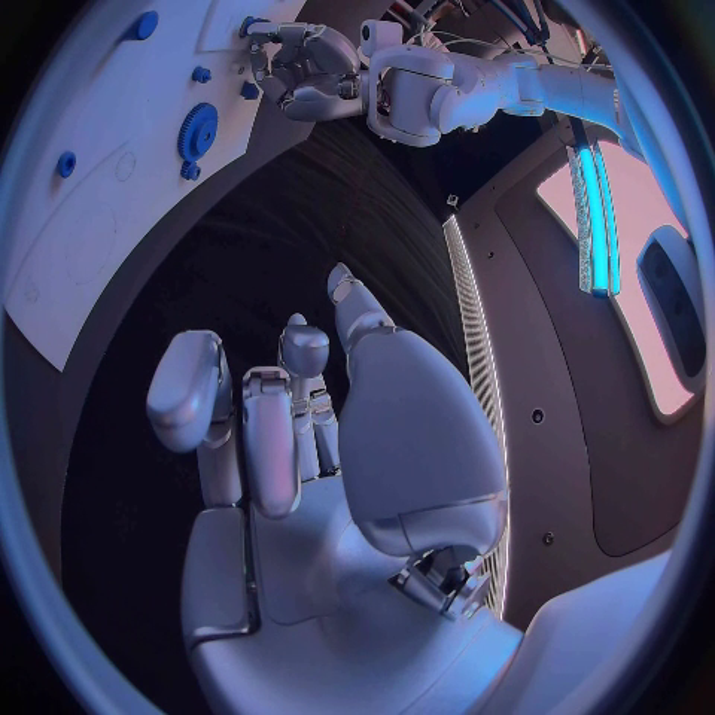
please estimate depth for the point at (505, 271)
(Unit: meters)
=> Roughly 1.520 meters from the viewpoint.
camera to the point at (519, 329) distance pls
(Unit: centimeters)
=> Its depth is about 126.4 centimeters.
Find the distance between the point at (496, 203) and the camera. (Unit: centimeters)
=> 182.6 centimeters, roughly.
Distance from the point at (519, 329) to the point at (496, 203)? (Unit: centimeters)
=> Around 154.6 centimeters, point to point.
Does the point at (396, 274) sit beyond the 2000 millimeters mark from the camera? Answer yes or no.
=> no
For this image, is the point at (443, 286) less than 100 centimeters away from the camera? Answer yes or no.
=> no
